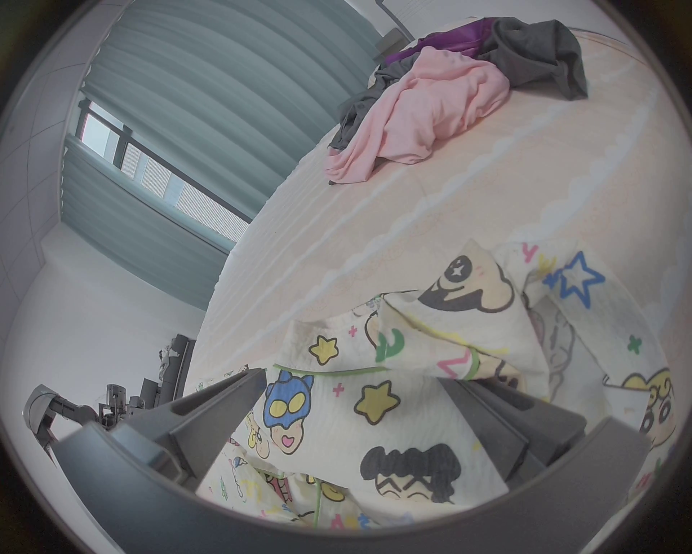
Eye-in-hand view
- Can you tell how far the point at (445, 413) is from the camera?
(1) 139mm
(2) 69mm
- 2
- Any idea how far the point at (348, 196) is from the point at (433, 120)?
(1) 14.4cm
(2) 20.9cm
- 1
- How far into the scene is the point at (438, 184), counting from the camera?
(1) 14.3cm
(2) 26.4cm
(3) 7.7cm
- 1
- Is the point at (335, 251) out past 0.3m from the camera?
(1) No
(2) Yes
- 1
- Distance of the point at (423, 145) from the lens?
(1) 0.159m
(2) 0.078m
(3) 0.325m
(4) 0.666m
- 1
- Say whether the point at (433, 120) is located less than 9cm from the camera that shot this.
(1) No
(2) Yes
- 1
